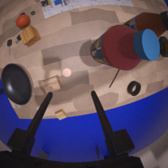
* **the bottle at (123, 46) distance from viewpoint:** 7.1 cm
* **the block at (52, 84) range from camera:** 18.9 cm
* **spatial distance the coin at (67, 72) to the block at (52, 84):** 4.9 cm
